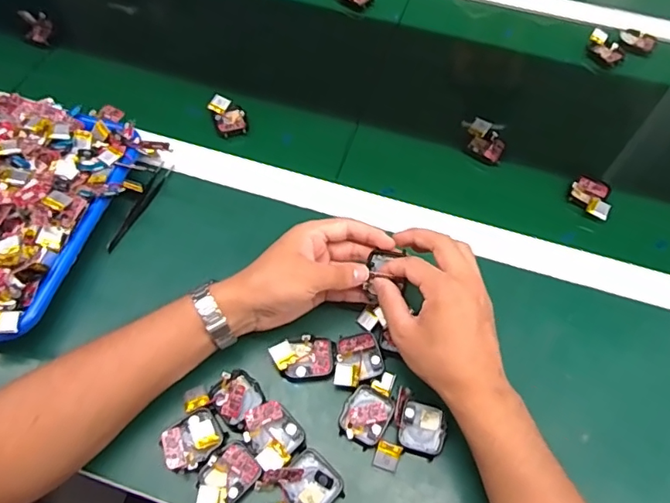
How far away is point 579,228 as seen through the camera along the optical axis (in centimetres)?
54.6

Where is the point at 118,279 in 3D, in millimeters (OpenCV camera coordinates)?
(-208, 27, 490)

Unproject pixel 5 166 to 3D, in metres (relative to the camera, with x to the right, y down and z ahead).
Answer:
(-0.303, -0.078, 0.468)

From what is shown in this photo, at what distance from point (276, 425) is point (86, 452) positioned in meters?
0.142

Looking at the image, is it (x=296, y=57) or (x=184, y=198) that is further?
(x=296, y=57)

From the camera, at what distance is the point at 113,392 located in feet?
1.243

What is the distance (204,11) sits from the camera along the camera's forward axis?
1.365 meters

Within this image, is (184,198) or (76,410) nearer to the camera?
(76,410)

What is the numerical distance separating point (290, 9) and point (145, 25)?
15.22 inches

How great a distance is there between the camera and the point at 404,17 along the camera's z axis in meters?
0.710

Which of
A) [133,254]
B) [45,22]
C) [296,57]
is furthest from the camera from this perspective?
[296,57]

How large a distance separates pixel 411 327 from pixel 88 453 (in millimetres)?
260

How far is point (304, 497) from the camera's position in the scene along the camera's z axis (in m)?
0.393

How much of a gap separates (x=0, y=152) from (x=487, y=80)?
0.983 meters

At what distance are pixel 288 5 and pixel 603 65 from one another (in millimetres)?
957

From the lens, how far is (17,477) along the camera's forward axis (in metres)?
0.350

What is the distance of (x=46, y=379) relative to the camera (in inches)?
14.49

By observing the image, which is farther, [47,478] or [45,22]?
[45,22]

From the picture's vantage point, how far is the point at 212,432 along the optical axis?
40.8cm

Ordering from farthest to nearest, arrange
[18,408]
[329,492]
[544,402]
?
[544,402] → [329,492] → [18,408]

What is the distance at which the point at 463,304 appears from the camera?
0.378 meters

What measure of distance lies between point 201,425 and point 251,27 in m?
1.267

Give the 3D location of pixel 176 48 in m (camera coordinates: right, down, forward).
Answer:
(-0.440, -0.563, 1.410)
